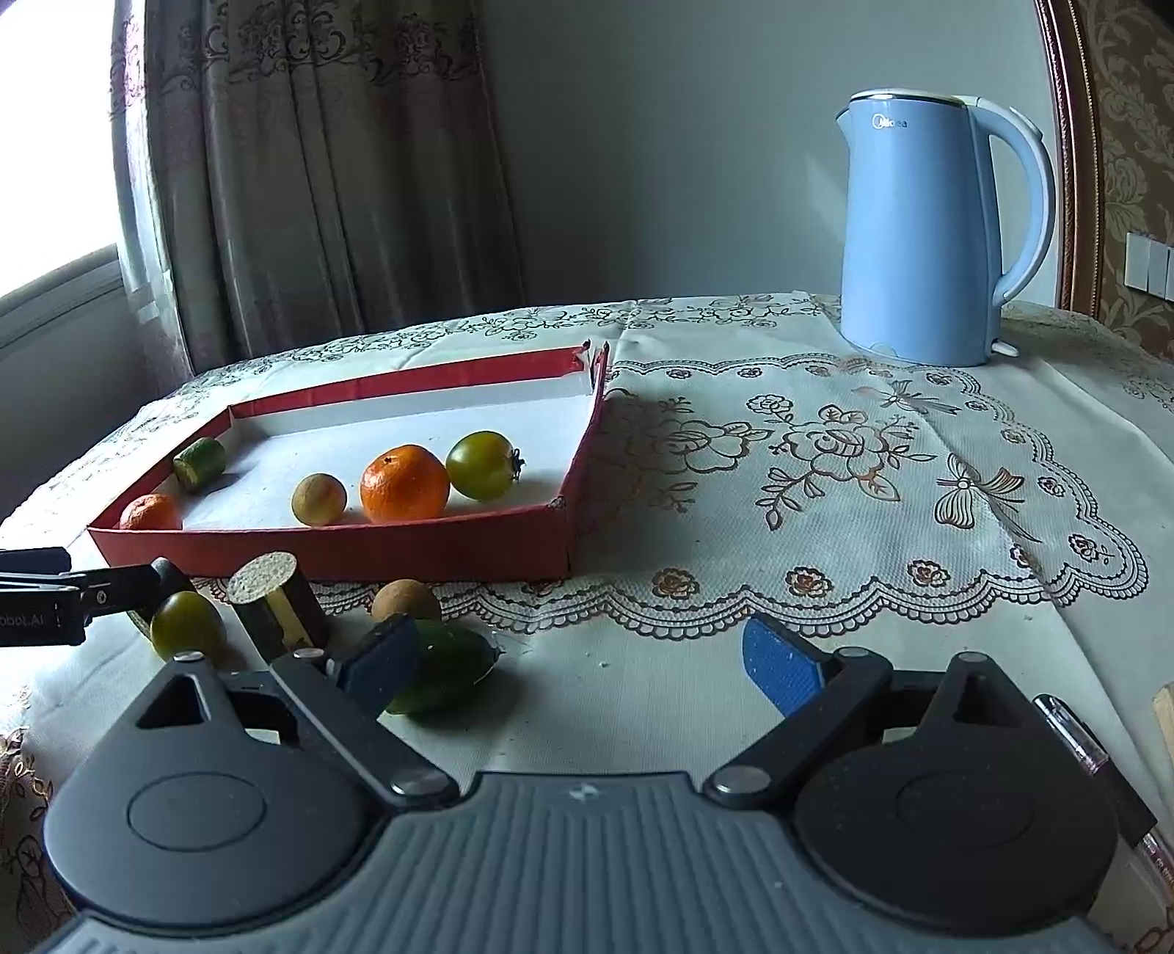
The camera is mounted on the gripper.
- If the pale blue jug drifted to the right in the image, would it gain clearance from the green fruit seen at (458,657)? Format: JSON
- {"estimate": "yes"}
- Suppose the picture is mirrored top-to-bottom. Is the pale blue jug then to the left or right of the round brown fruit seen at (320,498)? Format: JSON
- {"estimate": "right"}
- With view-space z negative in front of the camera, would the green fruit seen at (458,657) or the pale blue jug have a z of greater magnitude? Answer the green fruit seen at (458,657) or the pale blue jug. Format: JSON
- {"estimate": "the pale blue jug"}
- After a pan to centre the round brown fruit seen at (320,498) that stops halfway, on which side of centre does the round brown fruit seen at (320,498) remain, left or right? Format: JSON
- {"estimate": "left"}
- If they were matching objects, which would take up more pixels in this wrist-camera shot, the green fruit seen at (458,657) or the round brown fruit seen at (320,498)? Format: JSON
- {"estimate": "the green fruit"}
